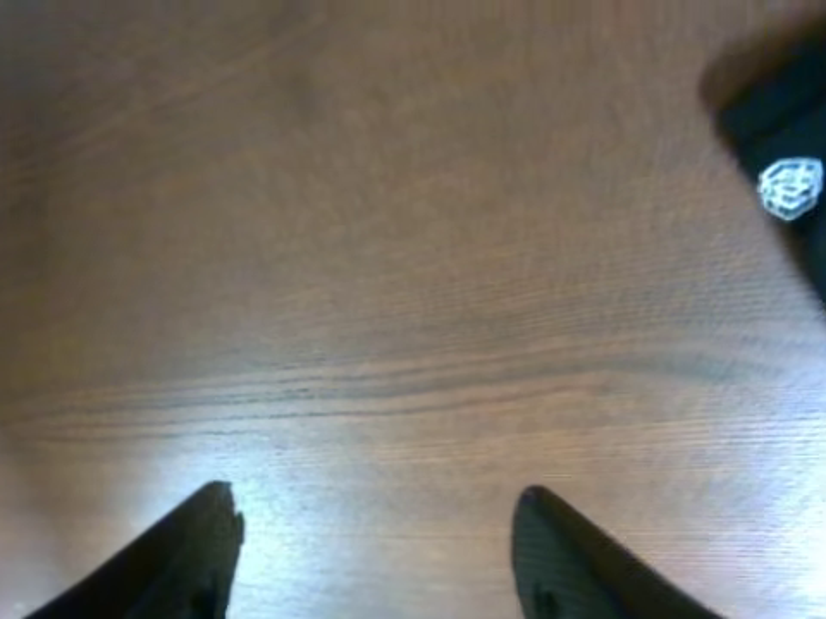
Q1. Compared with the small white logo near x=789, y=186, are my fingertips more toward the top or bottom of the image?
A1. Bottom.

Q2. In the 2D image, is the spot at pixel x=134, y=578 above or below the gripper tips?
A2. Below.

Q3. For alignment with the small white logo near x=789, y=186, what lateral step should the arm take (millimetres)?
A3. Right by 135 millimetres.

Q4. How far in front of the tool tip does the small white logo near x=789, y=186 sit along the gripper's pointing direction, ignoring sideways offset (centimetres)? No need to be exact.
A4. 11 centimetres.

